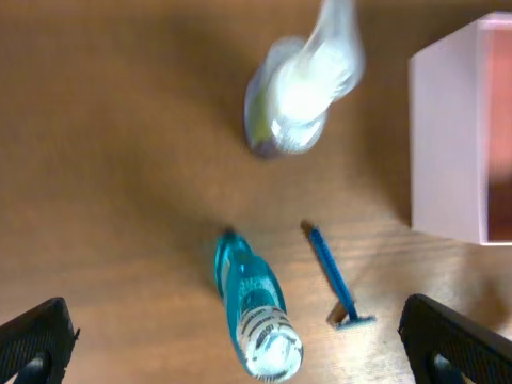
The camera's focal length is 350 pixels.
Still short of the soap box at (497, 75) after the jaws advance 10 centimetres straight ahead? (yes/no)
yes

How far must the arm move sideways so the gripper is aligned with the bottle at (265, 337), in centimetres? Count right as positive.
1.3

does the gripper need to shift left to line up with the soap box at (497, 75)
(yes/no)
no

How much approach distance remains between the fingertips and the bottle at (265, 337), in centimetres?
5.7

